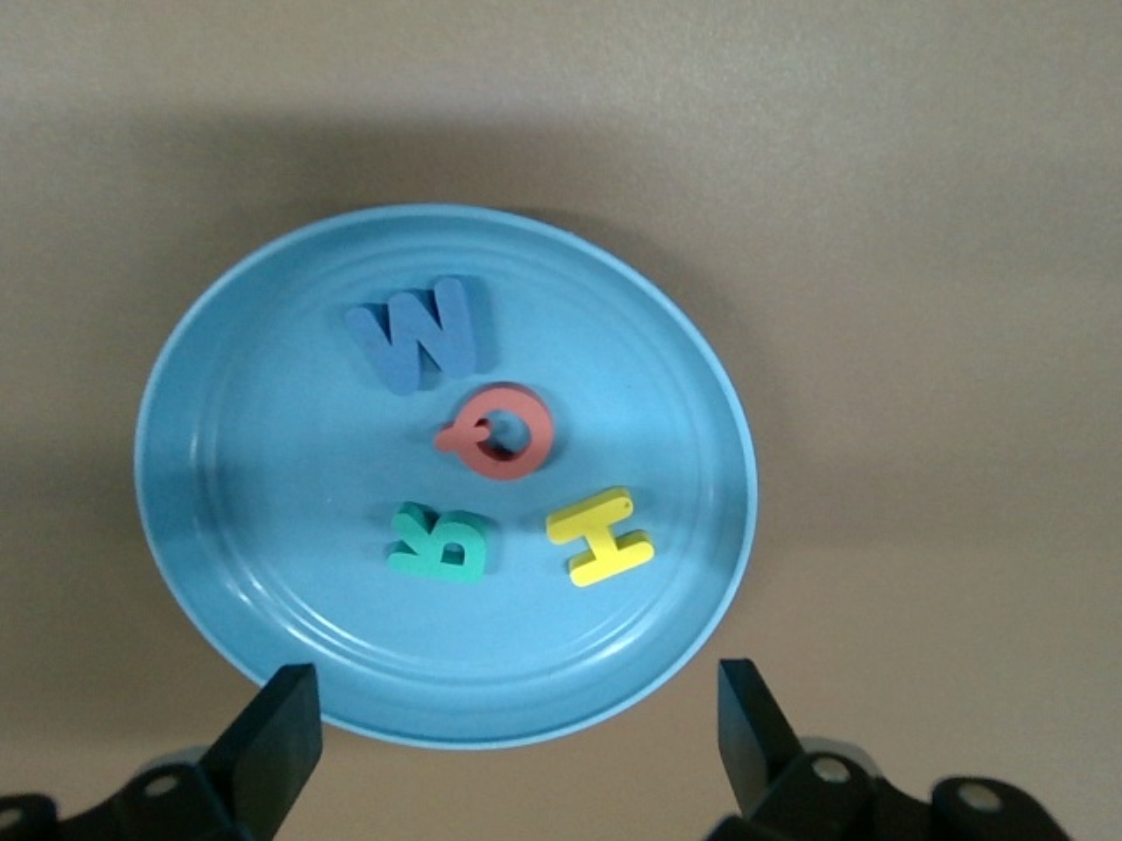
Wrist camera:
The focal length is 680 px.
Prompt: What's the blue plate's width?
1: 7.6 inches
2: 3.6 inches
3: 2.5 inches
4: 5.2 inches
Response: 1

